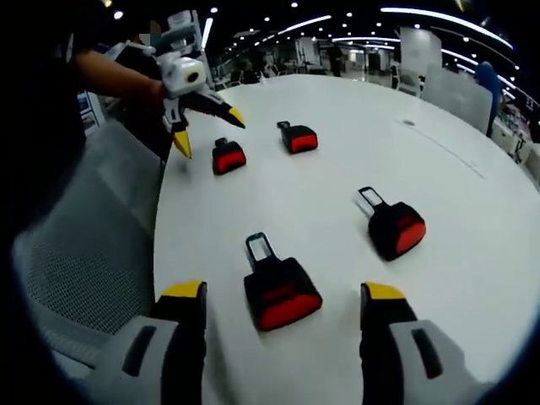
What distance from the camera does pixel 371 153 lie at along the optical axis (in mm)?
257

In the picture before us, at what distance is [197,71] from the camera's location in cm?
21.1

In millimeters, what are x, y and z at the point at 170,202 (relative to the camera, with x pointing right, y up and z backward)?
(-170, 8, -250)

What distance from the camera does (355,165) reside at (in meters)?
0.240

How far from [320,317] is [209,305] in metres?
0.096

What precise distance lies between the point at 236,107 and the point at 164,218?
561 mm

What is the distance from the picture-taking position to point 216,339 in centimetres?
11.3

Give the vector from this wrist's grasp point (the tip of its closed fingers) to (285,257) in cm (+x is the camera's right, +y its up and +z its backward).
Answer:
(0.5, 1.5, -3.5)

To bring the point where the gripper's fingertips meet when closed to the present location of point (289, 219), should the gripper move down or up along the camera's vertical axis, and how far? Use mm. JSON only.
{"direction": "up", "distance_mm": 49}

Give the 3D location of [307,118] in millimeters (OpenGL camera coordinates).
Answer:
(78, 221, -399)

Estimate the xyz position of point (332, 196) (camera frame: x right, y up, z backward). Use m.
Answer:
(0.067, 0.014, -0.205)

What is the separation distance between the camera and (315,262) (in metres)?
0.152

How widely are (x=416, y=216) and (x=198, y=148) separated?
0.428 metres

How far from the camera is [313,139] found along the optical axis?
0.267m

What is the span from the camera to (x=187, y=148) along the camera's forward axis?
24.7cm

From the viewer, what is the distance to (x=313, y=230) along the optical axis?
176 millimetres

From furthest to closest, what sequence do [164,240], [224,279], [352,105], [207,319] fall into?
[352,105] > [164,240] > [224,279] > [207,319]

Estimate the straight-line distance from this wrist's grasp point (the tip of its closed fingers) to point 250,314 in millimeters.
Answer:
37

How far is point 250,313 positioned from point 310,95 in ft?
2.367

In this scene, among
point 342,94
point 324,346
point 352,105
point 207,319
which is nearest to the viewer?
point 324,346

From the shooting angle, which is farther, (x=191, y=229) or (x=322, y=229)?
(x=191, y=229)

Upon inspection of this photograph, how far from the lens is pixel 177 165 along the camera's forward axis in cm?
33.8

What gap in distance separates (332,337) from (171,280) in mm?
165

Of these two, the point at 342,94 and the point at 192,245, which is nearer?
the point at 192,245

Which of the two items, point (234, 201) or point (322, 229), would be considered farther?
point (234, 201)

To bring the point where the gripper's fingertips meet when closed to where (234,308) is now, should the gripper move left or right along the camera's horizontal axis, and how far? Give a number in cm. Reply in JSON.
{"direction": "left", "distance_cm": 4.0}

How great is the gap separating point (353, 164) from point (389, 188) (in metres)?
0.067
